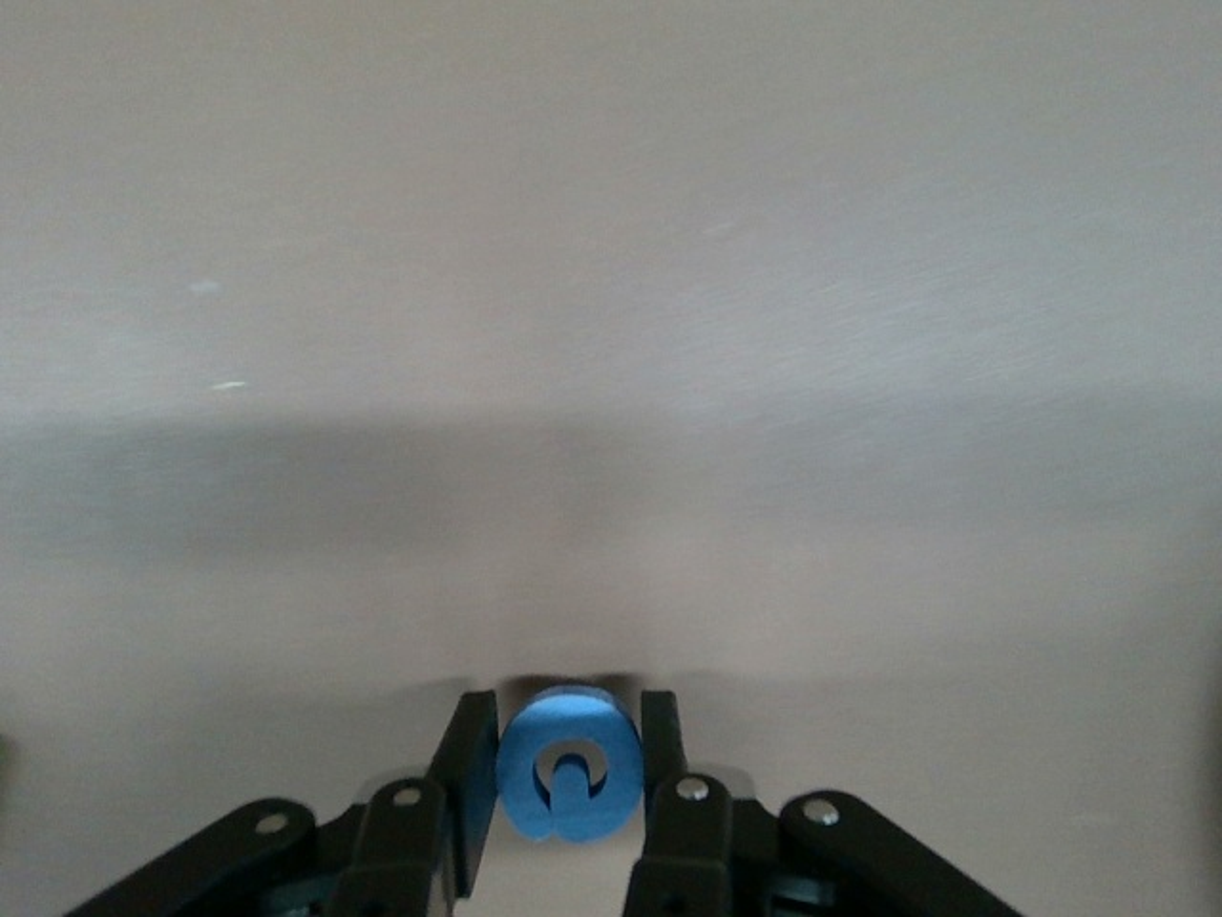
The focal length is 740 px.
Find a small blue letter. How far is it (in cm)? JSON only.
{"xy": [566, 768], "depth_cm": 13.9}
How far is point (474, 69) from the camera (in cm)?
16.1
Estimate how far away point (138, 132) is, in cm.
15.7
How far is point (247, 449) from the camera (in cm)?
16.1
